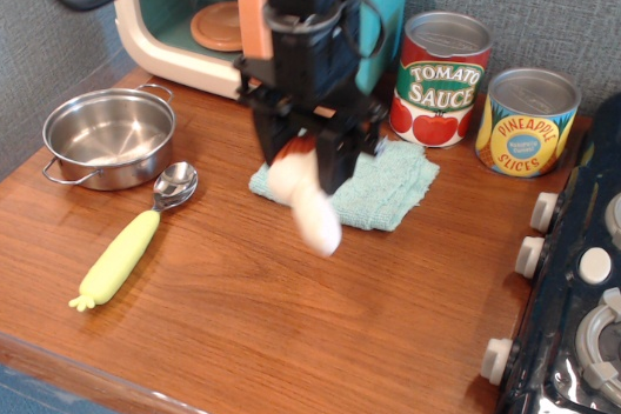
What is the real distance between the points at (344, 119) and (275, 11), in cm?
6.9
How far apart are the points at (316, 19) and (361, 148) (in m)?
0.074
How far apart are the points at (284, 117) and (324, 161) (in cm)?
3.9
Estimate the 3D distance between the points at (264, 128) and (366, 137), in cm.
6.7
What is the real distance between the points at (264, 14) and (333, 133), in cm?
7.2
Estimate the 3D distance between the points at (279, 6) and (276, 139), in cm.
9.1
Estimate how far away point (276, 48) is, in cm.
38.0
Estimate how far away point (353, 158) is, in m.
0.425
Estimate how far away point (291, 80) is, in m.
0.388
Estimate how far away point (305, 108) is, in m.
0.416
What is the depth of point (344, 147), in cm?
40.1
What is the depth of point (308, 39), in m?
0.362
